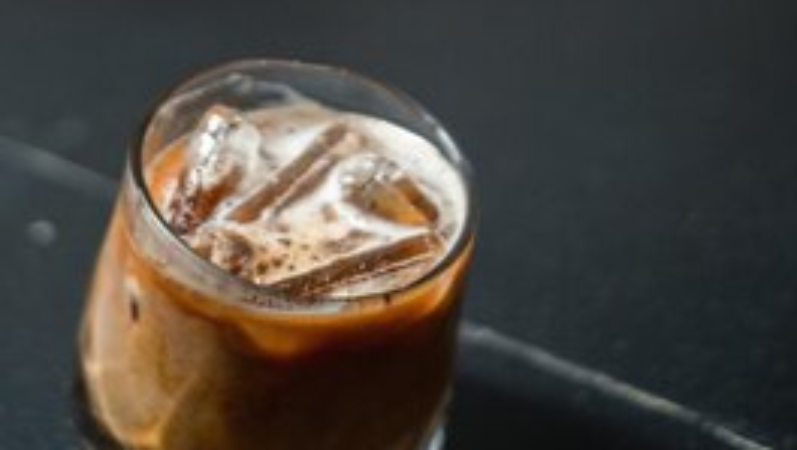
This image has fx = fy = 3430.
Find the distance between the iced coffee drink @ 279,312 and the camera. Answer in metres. It's roughly 0.783 metres from the lens.
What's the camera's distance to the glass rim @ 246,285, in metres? That's 0.784 metres.
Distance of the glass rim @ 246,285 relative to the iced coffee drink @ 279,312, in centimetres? I'd say 1.0 centimetres.
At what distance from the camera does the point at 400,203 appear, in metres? Its depth is about 0.822 metres.
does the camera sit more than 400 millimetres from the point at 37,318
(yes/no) yes
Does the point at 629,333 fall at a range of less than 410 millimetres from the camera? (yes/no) no
